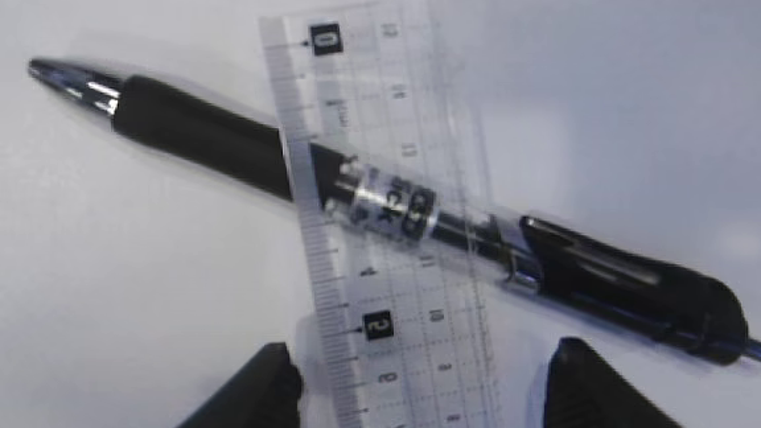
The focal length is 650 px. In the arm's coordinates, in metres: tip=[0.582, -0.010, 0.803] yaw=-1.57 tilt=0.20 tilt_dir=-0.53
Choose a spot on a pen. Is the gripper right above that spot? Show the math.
Pen: at (674, 304)
Where the gripper would land: (417, 351)
Error right in the picture ≈ 0.050 m
Error up in the picture ≈ 0.008 m
Picture right, in the arm's axes = (cos(yaw), sin(yaw)) = (cos(-1.57), sin(-1.57)) = (0.001, -1.000)
Picture up, in the arm's axes = (-sin(yaw), cos(yaw)) = (1.000, 0.001)
Move = error right × picture right + error up × picture up = 0.050 × (0.001, -1.000) + 0.008 × (1.000, 0.001) = (0.008, -0.050) m
Target = tip + move = (0.582, -0.010) + (0.008, -0.050) = (0.590, -0.060) m
Length of the move = √(0.008² + (-0.050)²) = 0.051 m
Lined up (within 0.02 m)? 0.051 ≥ 0.02, so no
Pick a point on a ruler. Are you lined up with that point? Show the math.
Ruler: at (362, 90)
Where the gripper would land: (417, 351)
Error right in the picture ≈ -0.009 m
Error up in the picture ≈ 0.049 m
Picture right, in the arm's axes = (cos(yaw), sin(yaw)) = (cos(-1.57), sin(-1.57)) = (0.001, -1.000)
Picture up, in the arm's axes = (-sin(yaw), cos(yaw)) = (1.000, 0.001)
Move = error right × picture right + error up × picture up = -0.009 × (0.001, -1.000) + 0.049 × (1.000, 0.001) = (0.049, 0.009) m
Target = tip + move = (0.582, -0.010) + (0.049, 0.009) = (0.631, -0.001) m
Length of the move = √(0.049² + 0.009²) = 0.050 m
Lined up (within 0.02 m)? 0.050 ≥ 0.02, so no
